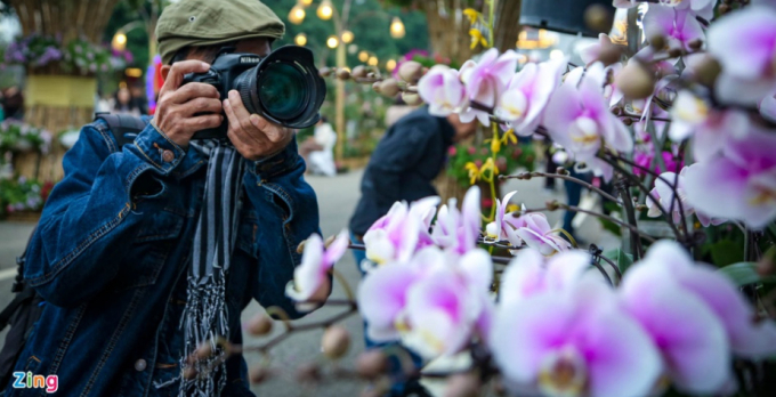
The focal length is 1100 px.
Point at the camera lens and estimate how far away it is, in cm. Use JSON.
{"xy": [283, 90], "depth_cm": 134.7}
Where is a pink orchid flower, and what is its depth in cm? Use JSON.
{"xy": [428, 300], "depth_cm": 78.3}
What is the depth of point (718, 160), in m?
0.799
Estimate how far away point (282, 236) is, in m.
1.453
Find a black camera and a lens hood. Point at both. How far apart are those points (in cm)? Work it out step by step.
Black camera: at (267, 86), depth ≈ 133.8 cm
Lens hood: at (299, 90), depth ≈ 134.9 cm
Gap in the image plane ≈ 3.8 cm
Depth gap = 134.9 - 133.8 = 1.1 cm
Straight-line distance = √(gap in the image plane² + depth gap²) = √(3.8² + 1.1²) = 4.0 cm
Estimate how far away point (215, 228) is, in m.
1.435
